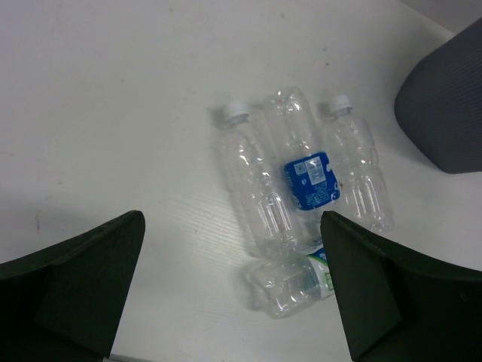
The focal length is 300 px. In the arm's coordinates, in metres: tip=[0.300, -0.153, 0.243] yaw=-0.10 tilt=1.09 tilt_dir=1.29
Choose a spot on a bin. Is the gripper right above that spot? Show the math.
Bin: at (448, 105)
Where the gripper would land: (180, 230)
Error right in the image ≈ 0.373 m
Error up in the image ≈ 0.178 m
Image right, in the arm's axes = (cos(yaw), sin(yaw)) = (cos(-0.10), sin(-0.10)) = (0.995, -0.100)
Image up, in the arm's axes = (-sin(yaw), cos(yaw)) = (0.100, 0.995)
Move = error right × image right + error up × image up = 0.373 × (0.995, -0.100) + 0.178 × (0.100, 0.995) = (0.389, 0.140) m
Target = tip + move = (0.300, -0.153) + (0.389, 0.140) = (0.689, -0.013) m
Length of the move = √(0.389² + 0.140²) = 0.413 m
Lined up (within 0.02 m)? 0.413 ≥ 0.02, so no
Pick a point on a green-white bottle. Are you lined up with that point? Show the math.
Green-white bottle: at (290, 283)
Where the gripper would land: (180, 230)
Error right in the image ≈ 0.132 m
Error up in the image ≈ -0.066 m
Image right, in the arm's axes = (cos(yaw), sin(yaw)) = (cos(-0.10), sin(-0.10)) = (0.995, -0.100)
Image up, in the arm's axes = (-sin(yaw), cos(yaw)) = (0.100, 0.995)
Move = error right × image right + error up × image up = 0.132 × (0.995, -0.100) + (-0.066) × (0.100, 0.995) = (0.125, -0.079) m
Target = tip + move = (0.300, -0.153) + (0.125, -0.079) = (0.425, -0.232) m
Length of the move = √(0.125² + (-0.079)²) = 0.148 m
Lined up (within 0.02 m)? 0.148 ≥ 0.02, so no
